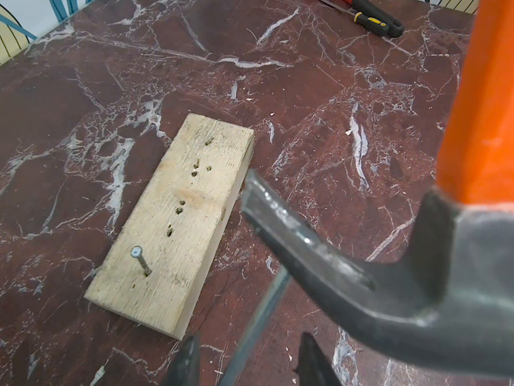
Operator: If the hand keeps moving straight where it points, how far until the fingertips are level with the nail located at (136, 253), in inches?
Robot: Estimated 3.9 inches.
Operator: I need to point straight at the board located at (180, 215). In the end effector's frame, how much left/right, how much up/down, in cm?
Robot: Move the gripper 6.2 centimetres to the left and 6.3 centimetres down.
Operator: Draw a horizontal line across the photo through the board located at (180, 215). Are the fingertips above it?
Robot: No.
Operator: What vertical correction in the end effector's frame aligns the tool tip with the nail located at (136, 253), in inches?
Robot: In the gripper's own frame, the vertical correction needed to align with the nail located at (136, 253) is 1.9 inches down.
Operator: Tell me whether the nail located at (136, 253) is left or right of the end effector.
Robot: Confirmed: left.
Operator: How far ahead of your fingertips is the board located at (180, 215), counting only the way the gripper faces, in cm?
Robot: Around 16.5 centimetres to go.
